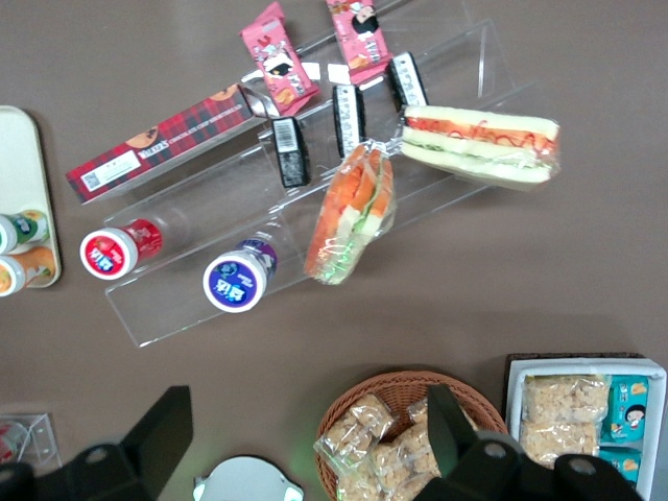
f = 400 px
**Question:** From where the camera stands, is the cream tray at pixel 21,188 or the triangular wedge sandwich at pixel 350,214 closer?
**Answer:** triangular wedge sandwich

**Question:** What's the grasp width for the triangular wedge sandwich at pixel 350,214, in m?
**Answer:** 0.056

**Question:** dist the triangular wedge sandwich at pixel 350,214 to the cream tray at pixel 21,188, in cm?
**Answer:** 55.1

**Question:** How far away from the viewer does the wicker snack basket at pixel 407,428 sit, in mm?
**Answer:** 619

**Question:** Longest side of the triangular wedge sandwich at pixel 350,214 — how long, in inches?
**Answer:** 5.8

